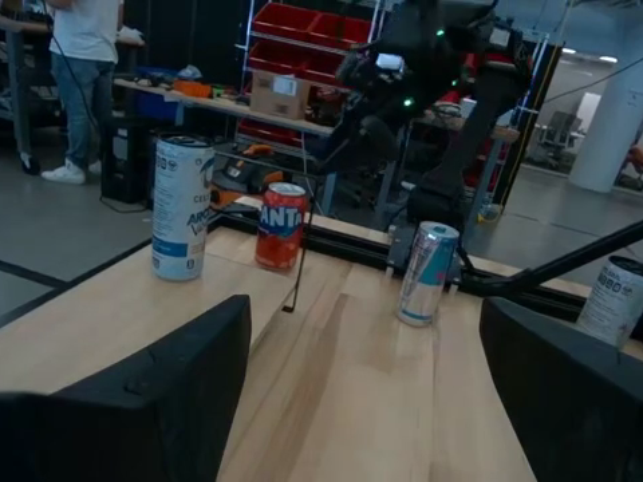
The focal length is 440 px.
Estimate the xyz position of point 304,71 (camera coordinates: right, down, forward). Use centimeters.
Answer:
(-13.1, -134.9, 347.1)

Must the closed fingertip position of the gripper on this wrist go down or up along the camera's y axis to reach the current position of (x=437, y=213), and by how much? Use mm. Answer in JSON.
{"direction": "up", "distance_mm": 63}

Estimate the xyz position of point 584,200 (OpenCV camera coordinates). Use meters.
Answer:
(2.924, -0.453, 4.683)

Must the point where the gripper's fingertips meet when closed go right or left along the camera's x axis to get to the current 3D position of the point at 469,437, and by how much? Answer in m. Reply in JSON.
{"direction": "right", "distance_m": 0.130}

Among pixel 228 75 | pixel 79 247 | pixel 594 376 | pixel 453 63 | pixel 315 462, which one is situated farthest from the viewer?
pixel 228 75

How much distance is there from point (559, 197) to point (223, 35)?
3.733 m

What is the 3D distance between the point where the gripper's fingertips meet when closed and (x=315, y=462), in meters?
0.295

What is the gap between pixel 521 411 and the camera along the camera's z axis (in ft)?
0.288

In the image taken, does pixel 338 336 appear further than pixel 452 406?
Yes

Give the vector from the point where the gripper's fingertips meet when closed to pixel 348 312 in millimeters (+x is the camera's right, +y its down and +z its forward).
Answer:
(23, 77, 477)

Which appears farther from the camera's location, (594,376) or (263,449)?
(263,449)

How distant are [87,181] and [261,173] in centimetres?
150.2

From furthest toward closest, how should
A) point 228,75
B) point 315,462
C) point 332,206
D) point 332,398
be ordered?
point 228,75, point 332,206, point 332,398, point 315,462

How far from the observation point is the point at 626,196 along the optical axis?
16.473 ft

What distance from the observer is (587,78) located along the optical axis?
451.5 centimetres

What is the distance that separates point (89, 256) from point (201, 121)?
141.2 cm

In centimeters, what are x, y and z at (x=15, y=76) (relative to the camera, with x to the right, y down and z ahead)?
(-210.8, -113.1, 305.5)

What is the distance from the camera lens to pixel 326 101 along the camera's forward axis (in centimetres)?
303.2

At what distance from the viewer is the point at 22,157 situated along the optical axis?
10.403 ft

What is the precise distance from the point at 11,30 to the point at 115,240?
1.730m

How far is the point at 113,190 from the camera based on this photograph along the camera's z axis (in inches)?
118.53

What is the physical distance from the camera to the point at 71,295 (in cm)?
43.3

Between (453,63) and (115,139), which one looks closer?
(453,63)

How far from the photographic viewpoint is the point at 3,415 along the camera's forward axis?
0.036m

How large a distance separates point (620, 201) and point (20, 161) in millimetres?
5886

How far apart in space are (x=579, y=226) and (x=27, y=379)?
4.352 metres

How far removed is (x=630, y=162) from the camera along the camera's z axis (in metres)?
4.632
